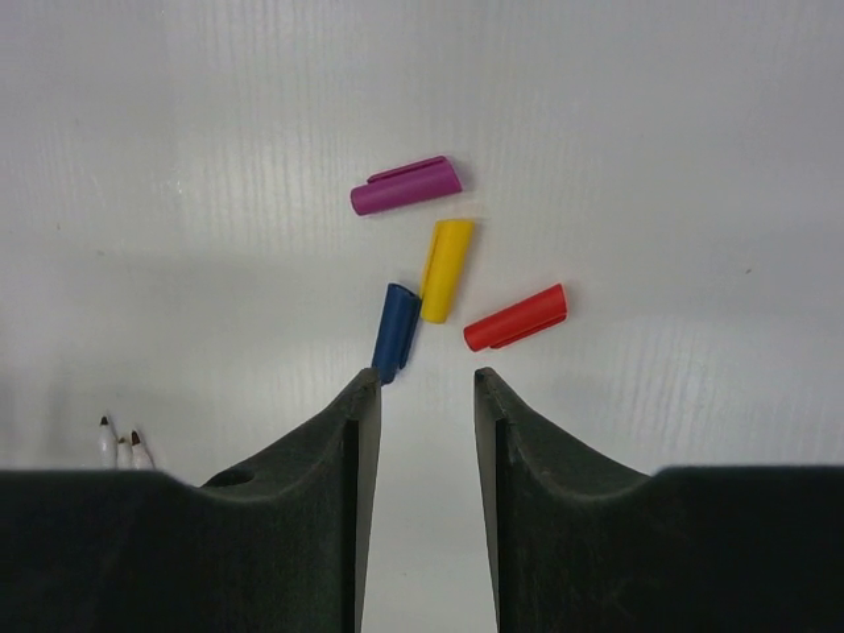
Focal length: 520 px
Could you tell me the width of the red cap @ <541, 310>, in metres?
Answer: 0.013m
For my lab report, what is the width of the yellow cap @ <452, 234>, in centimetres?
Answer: 1.4cm
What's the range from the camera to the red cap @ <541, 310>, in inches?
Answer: 7.6in
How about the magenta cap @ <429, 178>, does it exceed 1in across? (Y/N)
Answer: N
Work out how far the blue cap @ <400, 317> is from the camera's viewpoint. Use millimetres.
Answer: 206mm
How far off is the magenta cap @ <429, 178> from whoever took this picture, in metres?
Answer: 0.188m
